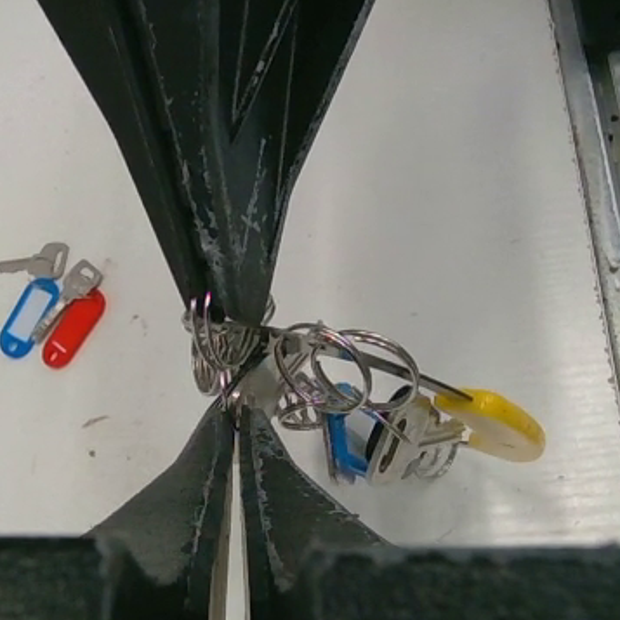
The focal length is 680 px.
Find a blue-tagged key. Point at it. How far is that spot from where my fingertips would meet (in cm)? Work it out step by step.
Where the fingertips would meet: pixel (240, 422), depth ≈ 14.9 cm
Blue-tagged key: pixel (40, 294), depth ≈ 38.5 cm
Forward = object depth − fingertip depth = 38.5 − 14.9 = 23.6 cm
Right of the fingertips ≈ -11.3 cm
Down from the fingertips ≈ -4.4 cm
Distance = √(forward² + right² + down²) = √(23.6² + (-11.3)² + (-4.4)²) = 26.5 cm
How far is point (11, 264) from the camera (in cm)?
40.7
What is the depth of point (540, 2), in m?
0.32
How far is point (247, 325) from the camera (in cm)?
13.4
